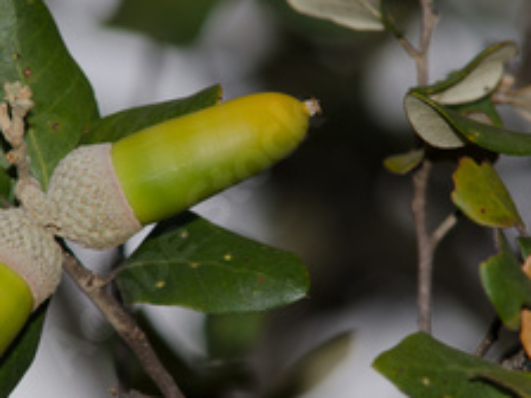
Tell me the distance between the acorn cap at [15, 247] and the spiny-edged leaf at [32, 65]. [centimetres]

2.9 cm.

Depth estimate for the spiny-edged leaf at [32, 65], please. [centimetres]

23.5 cm.

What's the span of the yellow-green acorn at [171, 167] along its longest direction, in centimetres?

3.7 cm.

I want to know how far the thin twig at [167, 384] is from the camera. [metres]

0.225 m.

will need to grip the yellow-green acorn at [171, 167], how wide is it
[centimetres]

1.1 cm.

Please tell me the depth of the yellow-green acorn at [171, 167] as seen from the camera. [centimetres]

21.9 cm.

